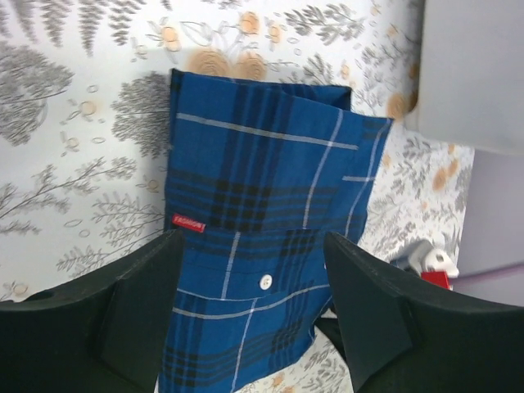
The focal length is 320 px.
Prompt: Distance-wise, which is closer to the fingertips: the plaid cloth at (273, 161) or the white button at (266, 280)?
[A] the white button
[B] the plaid cloth
Response: B

